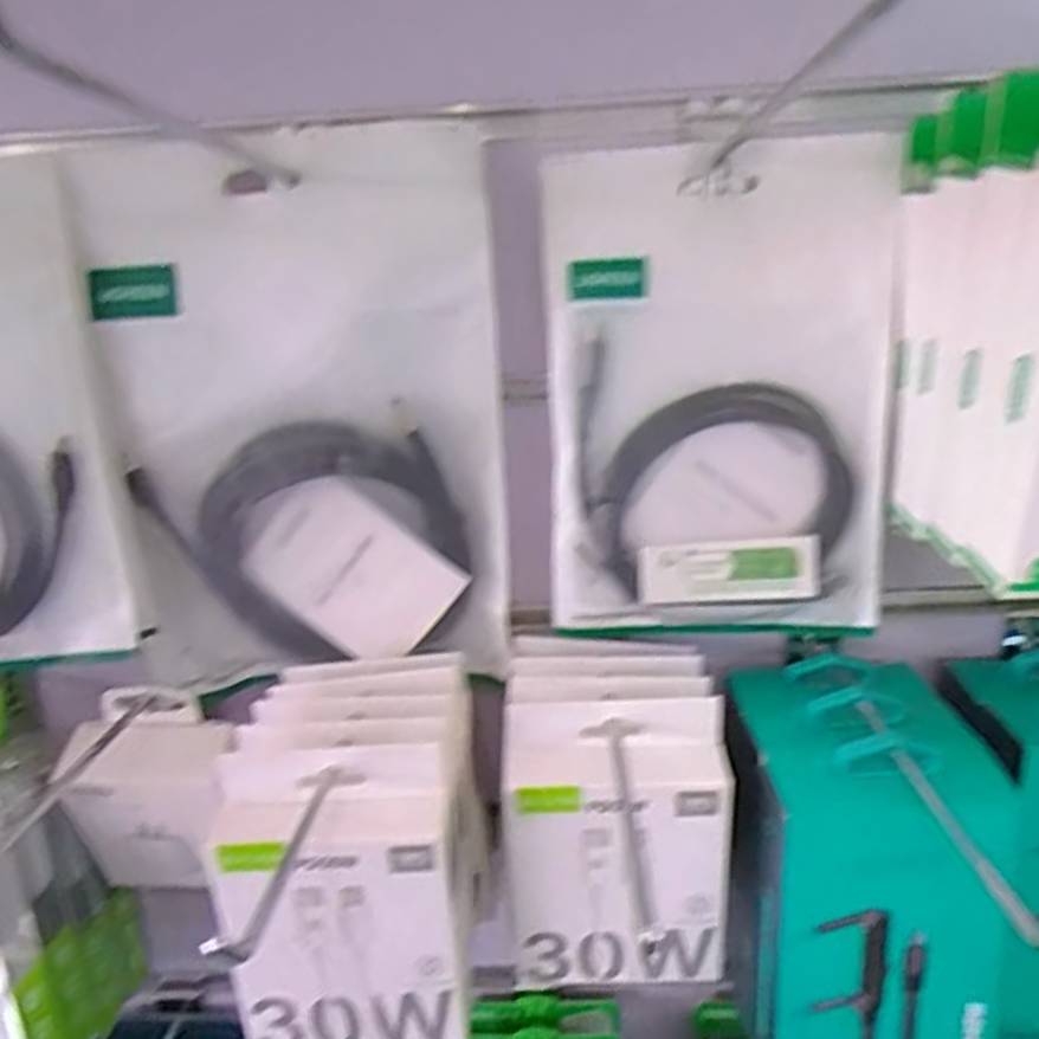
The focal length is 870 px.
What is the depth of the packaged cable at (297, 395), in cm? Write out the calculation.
Edges: (282, 130), (282, 664)
True span: about 21.0 cm
Span in pixels = 664 - 130 = 534 px
Depth = focal length * true span / span in pixels = 870 * 21.0 / 534 = 34.2 cm
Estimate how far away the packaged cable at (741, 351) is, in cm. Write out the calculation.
Edges: (707, 146), (707, 627)
True span: about 19.0 cm
Span in pixels = 627 - 146 = 481 px
Depth = focal length * true span / span in pixels = 870 * 19.0 / 481 = 34.4 cm
